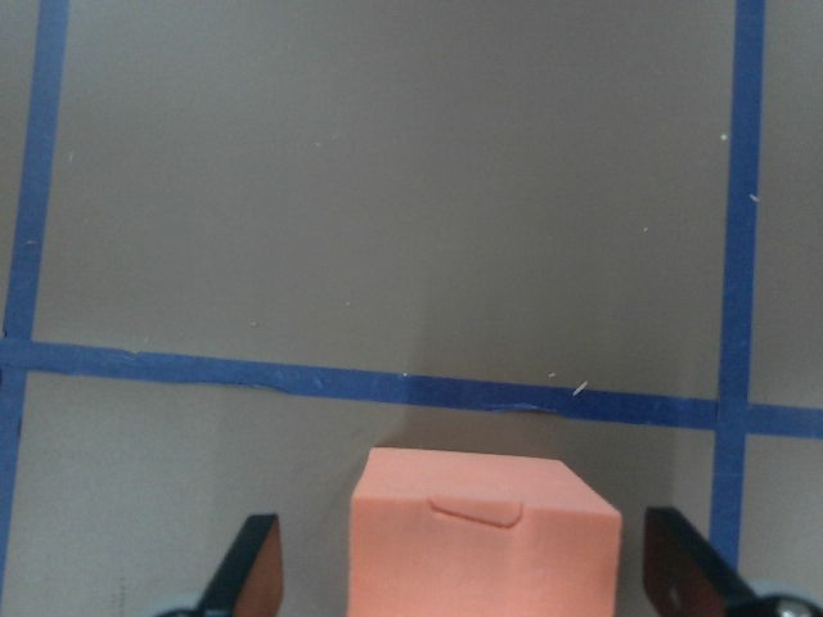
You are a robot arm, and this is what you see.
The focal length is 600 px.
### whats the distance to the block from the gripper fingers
About 2.7 cm

